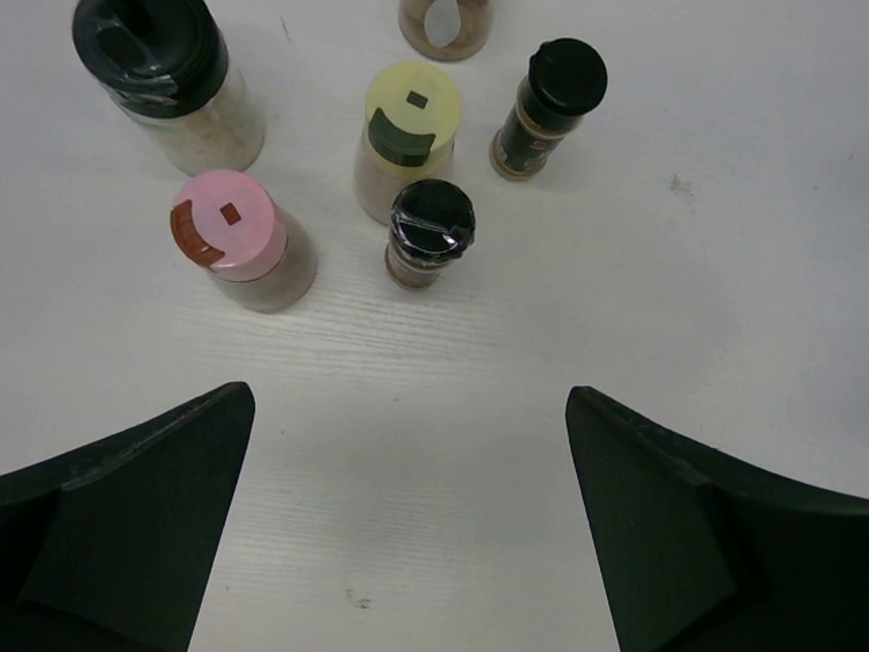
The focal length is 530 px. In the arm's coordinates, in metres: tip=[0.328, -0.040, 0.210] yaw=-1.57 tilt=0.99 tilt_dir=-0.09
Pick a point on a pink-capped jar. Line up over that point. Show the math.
Pink-capped jar: pixel (231, 227)
Where the gripper would land: (380, 391)
Error right in the image ≈ -0.073 m
Error up in the image ≈ 0.073 m
Image right, in the arm's axes = (cos(yaw), sin(yaw)) = (cos(-1.57), sin(-1.57)) = (0.001, -1.000)
Image up, in the arm's axes = (-sin(yaw), cos(yaw)) = (1.000, 0.001)
Move = error right × image right + error up × image up = -0.073 × (0.001, -1.000) + 0.073 × (1.000, 0.001) = (0.073, 0.073) m
New position = tip + move = (0.328, -0.040) + (0.073, 0.073) = (0.401, 0.033) m
Length of the move = √(0.073² + 0.073²) = 0.103 m
Lined up before moving (within 0.02 m)? 0.103 ≥ 0.02, so no
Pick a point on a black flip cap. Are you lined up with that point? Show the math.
Black flip cap: pixel (432, 213)
Where the gripper would land: (380, 391)
Error right in the image ≈ 0.018 m
Error up in the image ≈ 0.082 m
Image right, in the arm's axes = (cos(yaw), sin(yaw)) = (cos(-1.57), sin(-1.57)) = (0.001, -1.000)
Image up, in the arm's axes = (-sin(yaw), cos(yaw)) = (1.000, 0.001)
Move = error right × image right + error up × image up = 0.018 × (0.001, -1.000) + 0.082 × (1.000, 0.001) = (0.082, -0.018) m
New position = tip + move = (0.328, -0.040) + (0.082, -0.018) = (0.410, -0.058) m
Length of the move = √(0.082² + (-0.018)²) = 0.084 m
Lined up (within 0.02 m)? 0.084 ≥ 0.02, so no
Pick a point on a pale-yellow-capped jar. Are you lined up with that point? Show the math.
Pale-yellow-capped jar: pixel (414, 102)
Where the gripper would land: (380, 391)
Error right in the image ≈ 0.009 m
Error up in the image ≈ 0.136 m
Image right, in the arm's axes = (cos(yaw), sin(yaw)) = (cos(-1.57), sin(-1.57)) = (0.001, -1.000)
Image up, in the arm's axes = (-sin(yaw), cos(yaw)) = (1.000, 0.001)
Move = error right × image right + error up × image up = 0.009 × (0.001, -1.000) + 0.136 × (1.000, 0.001) = (0.136, -0.009) m
New position = tip + move = (0.328, -0.040) + (0.136, -0.009) = (0.464, -0.049) m
Length of the move = √(0.136² + (-0.009)²) = 0.136 m
Lined up (within 0.02 m)? 0.136 ≥ 0.02, so no
